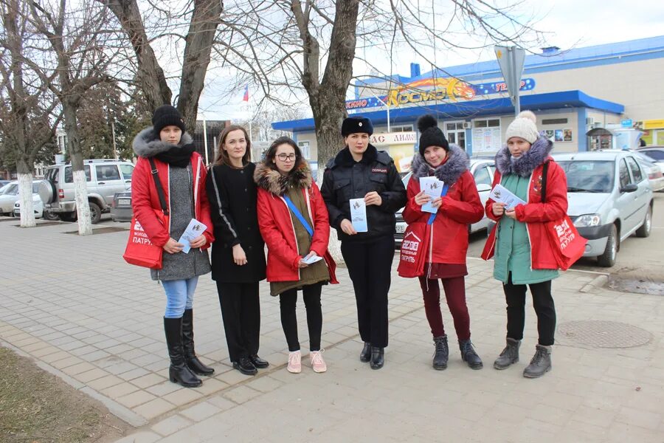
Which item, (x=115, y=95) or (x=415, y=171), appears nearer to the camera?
(x=415, y=171)

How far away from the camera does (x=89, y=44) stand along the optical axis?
8.14m

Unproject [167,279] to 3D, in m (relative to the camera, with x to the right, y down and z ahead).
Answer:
(-1.19, 0.42, 3.92)

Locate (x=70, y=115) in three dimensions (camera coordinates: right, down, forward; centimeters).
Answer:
(-687, -278, 1426)

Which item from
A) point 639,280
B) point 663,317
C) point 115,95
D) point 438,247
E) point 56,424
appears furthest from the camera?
point 115,95

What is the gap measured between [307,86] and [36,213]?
17.8 m

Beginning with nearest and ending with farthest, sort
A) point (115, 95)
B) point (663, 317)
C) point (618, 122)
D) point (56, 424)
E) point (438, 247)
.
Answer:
point (56, 424) → point (438, 247) → point (663, 317) → point (115, 95) → point (618, 122)

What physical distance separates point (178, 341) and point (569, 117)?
2673 cm

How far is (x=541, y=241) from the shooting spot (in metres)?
3.90

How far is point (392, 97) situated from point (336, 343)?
5.06 metres

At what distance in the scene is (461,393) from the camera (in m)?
3.79

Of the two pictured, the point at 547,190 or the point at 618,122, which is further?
the point at 618,122

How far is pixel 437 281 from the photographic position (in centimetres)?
423

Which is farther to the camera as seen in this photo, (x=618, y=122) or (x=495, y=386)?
(x=618, y=122)

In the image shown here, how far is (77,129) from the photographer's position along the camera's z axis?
1423cm

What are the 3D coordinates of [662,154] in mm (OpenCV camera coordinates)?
(13079, -2639, 21469)

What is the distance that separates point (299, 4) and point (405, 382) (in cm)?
596

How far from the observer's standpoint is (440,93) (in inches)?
320

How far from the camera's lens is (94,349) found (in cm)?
500

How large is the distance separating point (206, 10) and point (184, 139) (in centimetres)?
423

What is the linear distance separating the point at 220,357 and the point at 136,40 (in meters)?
5.45

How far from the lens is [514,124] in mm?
3980

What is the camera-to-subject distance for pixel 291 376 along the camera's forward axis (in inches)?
166
